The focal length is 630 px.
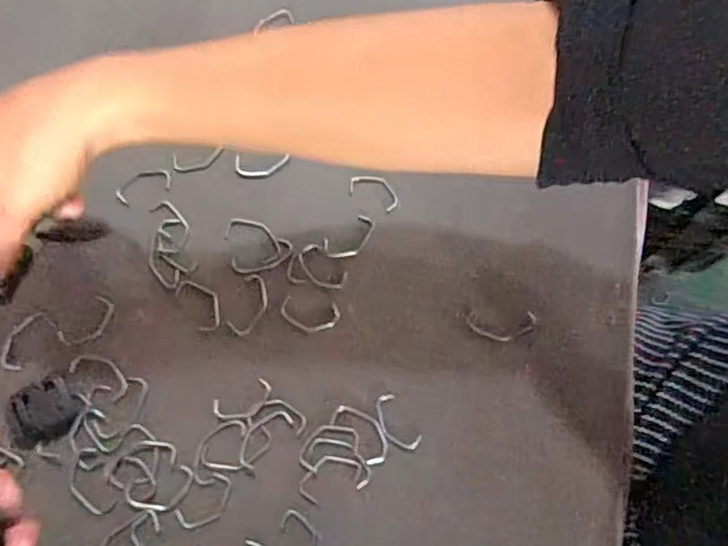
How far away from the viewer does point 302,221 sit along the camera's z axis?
39.6 centimetres

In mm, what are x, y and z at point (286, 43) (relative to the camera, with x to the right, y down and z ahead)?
(-36, -105, 291)

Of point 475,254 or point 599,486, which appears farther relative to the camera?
point 475,254

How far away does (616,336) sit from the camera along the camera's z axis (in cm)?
37.6

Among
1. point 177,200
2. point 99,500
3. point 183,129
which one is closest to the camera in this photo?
point 183,129

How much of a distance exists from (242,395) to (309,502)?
6.9cm

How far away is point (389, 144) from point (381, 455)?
6.65 inches

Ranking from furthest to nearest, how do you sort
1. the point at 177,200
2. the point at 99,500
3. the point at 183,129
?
the point at 177,200 → the point at 99,500 → the point at 183,129

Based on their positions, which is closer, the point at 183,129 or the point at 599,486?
the point at 183,129

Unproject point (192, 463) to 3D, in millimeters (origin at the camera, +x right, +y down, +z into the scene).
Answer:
(-93, 104, 344)

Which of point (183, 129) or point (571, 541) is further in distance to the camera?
point (571, 541)

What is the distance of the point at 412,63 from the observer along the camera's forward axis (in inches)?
11.45

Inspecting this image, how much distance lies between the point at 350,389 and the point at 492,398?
0.082m

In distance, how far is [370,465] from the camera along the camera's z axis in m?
0.349

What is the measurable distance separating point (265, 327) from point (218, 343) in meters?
0.029

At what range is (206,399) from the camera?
1.169 ft

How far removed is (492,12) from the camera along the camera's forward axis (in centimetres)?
28.8

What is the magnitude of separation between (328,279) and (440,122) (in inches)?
4.96

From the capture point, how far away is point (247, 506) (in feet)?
1.111

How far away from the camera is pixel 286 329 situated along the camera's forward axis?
37.2 centimetres

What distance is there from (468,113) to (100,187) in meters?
0.238

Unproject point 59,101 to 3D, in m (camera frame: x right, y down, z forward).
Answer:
(-0.140, -0.079, 0.290)

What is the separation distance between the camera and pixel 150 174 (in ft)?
1.313
